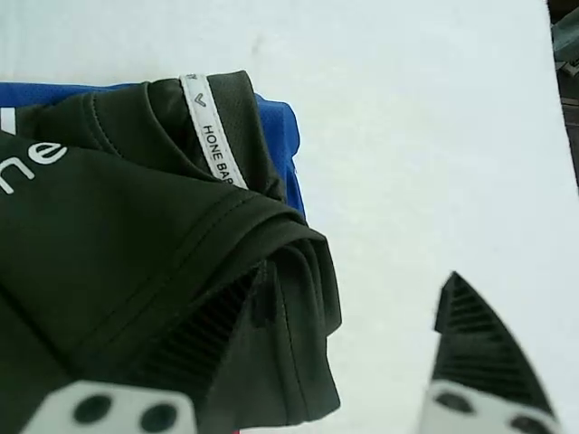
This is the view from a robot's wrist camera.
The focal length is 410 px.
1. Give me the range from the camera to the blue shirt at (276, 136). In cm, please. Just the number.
18.2
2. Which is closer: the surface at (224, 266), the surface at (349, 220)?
surface at (224, 266)
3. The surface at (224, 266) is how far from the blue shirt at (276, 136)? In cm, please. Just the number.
7.6
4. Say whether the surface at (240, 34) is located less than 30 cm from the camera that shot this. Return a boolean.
True
